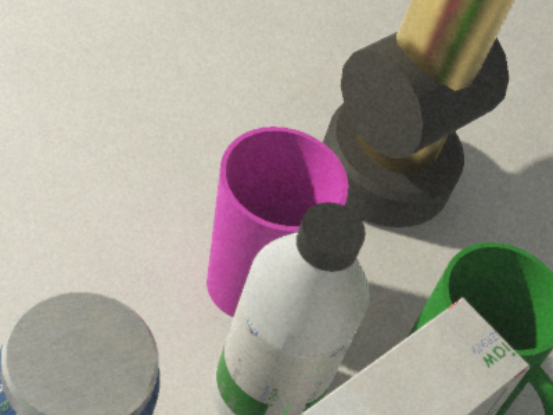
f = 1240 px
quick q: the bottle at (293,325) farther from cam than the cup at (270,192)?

No

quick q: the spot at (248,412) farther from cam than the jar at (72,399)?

Yes

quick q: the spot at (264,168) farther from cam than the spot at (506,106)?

No

